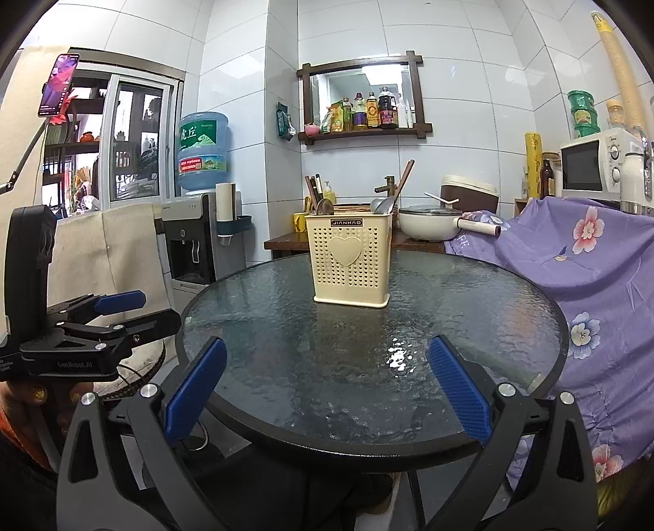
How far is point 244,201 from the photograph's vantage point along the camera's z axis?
1.204 meters

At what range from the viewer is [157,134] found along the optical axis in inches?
39.69

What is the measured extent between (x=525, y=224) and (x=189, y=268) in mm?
1578

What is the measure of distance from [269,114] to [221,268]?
80.5 centimetres

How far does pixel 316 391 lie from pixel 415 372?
4.35 inches

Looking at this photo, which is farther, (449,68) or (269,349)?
(449,68)

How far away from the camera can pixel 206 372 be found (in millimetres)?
88

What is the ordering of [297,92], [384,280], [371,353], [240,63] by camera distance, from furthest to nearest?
1. [297,92]
2. [240,63]
3. [384,280]
4. [371,353]

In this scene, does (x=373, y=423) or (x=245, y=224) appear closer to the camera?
(x=373, y=423)

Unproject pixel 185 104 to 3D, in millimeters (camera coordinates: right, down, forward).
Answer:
(-820, -928, 1076)

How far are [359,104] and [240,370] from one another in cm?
141.2

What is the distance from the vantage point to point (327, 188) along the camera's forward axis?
1425 millimetres

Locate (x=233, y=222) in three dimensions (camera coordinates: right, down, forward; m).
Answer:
(-0.406, -0.181, 1.033)

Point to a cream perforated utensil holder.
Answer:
(350, 262)

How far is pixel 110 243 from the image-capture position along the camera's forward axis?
803mm

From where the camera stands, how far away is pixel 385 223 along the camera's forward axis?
37.6cm

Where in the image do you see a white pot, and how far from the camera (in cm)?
[425, 225], 91.5 cm

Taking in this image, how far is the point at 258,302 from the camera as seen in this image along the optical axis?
47.2cm

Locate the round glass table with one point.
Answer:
(327, 347)

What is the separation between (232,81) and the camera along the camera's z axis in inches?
41.07

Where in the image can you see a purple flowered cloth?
(572, 262)

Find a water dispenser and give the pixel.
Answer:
(192, 245)
